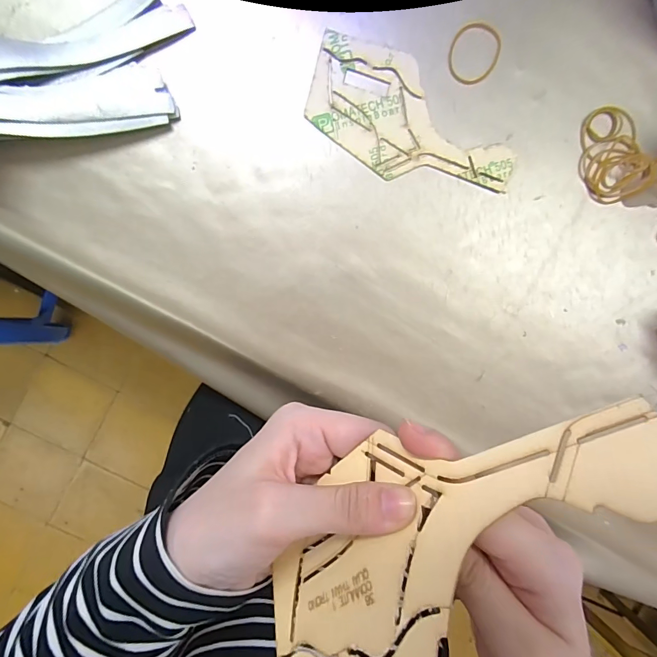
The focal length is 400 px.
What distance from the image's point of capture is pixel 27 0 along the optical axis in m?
0.281

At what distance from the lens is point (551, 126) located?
314mm

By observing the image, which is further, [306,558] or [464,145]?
[464,145]

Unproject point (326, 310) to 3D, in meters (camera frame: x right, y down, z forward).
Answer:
(-0.001, -0.015, 0.318)

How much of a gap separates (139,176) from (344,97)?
165mm

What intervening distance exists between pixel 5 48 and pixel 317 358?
302 millimetres

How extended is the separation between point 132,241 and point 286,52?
18.2cm

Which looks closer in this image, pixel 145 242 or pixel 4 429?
pixel 145 242

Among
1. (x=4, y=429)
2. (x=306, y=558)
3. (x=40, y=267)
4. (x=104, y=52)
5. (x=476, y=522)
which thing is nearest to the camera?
(x=476, y=522)

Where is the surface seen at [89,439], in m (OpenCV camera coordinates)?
(-0.627, 0.292, 1.053)

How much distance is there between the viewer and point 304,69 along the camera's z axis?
29.8cm

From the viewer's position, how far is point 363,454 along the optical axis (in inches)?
7.01

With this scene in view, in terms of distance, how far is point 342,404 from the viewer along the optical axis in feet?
1.062

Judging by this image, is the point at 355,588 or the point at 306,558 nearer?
the point at 355,588

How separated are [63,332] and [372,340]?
2.927 feet

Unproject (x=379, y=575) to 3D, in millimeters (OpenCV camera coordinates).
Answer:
(20, 96, 155)

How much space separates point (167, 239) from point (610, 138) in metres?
0.352

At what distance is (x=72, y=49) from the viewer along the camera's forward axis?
282mm

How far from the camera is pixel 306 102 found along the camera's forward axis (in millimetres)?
301

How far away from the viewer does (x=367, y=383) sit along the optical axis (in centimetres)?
32.3

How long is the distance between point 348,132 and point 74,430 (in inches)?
42.84

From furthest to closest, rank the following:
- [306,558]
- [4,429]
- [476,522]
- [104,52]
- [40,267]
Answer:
[4,429] → [40,267] → [104,52] → [306,558] → [476,522]

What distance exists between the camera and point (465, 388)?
330mm
